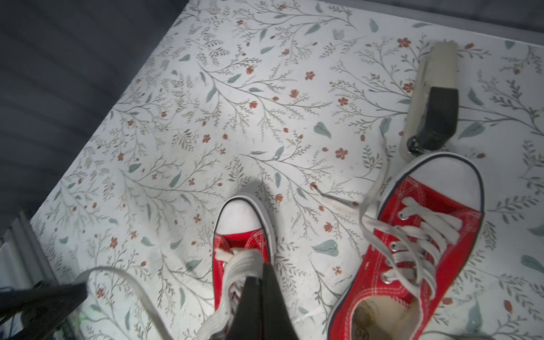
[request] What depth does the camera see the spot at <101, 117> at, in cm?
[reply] 46.9
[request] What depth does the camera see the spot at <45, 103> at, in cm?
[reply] 38.7
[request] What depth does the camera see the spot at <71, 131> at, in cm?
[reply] 44.0
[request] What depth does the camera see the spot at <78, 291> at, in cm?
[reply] 17.9
